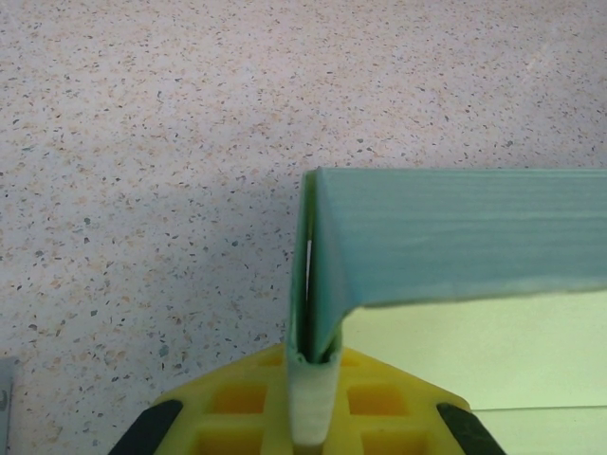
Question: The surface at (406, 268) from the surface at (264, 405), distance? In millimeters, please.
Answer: 36 mm

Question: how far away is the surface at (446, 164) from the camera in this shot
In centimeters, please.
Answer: 24 cm

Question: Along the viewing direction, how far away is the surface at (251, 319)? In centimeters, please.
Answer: 18 cm

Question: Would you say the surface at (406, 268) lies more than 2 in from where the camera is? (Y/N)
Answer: Y

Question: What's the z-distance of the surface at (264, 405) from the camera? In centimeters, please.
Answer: 7 cm

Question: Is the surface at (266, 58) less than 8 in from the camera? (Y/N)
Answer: N

